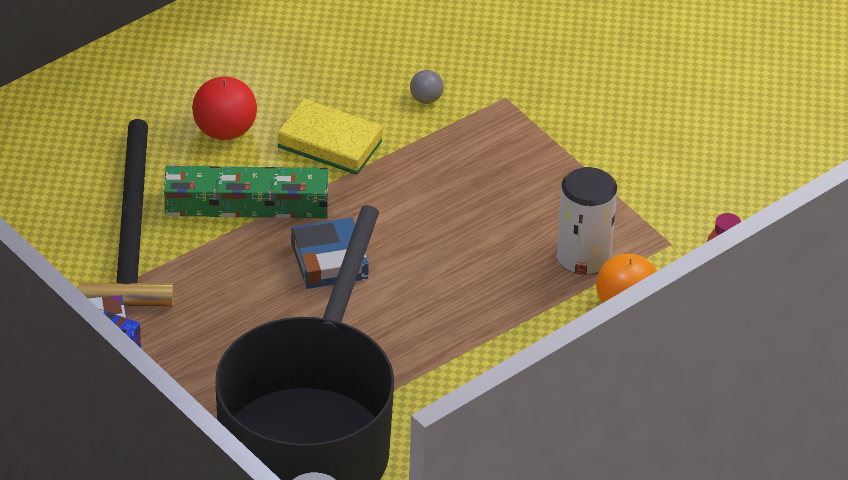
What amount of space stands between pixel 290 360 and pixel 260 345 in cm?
5.1

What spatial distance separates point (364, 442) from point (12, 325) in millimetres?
441

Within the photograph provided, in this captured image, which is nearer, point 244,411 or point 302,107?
point 244,411

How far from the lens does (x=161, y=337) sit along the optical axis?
167.96 inches

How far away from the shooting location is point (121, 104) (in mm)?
4560

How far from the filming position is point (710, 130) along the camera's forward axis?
455.5 cm

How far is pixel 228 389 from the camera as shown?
412.9cm

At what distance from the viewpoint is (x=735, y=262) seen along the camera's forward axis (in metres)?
3.57

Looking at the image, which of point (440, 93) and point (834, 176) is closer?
point (834, 176)

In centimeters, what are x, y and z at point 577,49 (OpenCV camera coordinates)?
(19.7, -24.4, 466.0)

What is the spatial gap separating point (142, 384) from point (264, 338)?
20.52 inches

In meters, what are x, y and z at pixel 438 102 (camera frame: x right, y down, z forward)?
(0.018, -0.173, 4.579)

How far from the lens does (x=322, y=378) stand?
419.4 cm

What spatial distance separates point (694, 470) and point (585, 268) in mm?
630

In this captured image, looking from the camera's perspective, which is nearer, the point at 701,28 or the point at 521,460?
the point at 521,460

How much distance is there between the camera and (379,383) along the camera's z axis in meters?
4.13

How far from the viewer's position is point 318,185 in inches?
173.27
